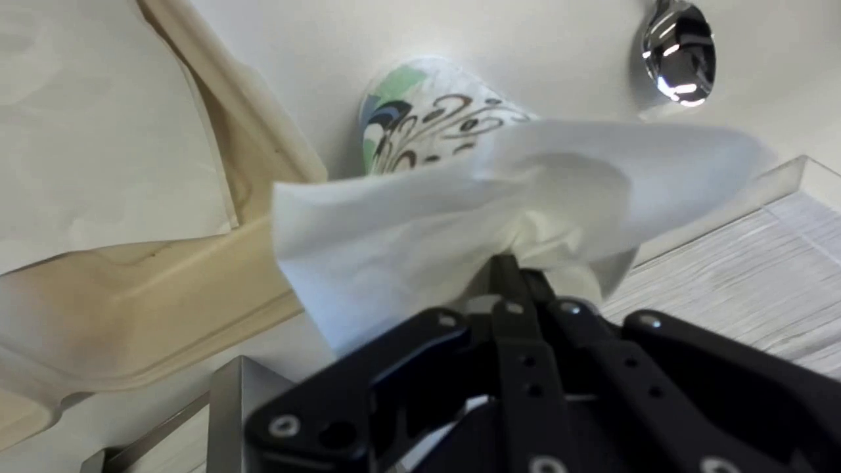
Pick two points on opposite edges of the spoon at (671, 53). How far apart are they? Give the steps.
Physical size ≈ 3.5 cm
Edges: (642, 53), (715, 53)
Size in pixels = 715 - 642 = 73 px
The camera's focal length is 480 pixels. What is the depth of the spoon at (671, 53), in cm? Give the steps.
Depth = focal length × physical size / size in pixels = 480 × 3.5 / 73 = 23.0 cm
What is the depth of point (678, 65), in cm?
23.3
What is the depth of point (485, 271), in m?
0.164
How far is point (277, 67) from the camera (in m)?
0.198
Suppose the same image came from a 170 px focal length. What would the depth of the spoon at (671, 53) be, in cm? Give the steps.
Depth = focal length × physical size / size in pixels = 170 × 3.5 / 73 = 8.2 cm
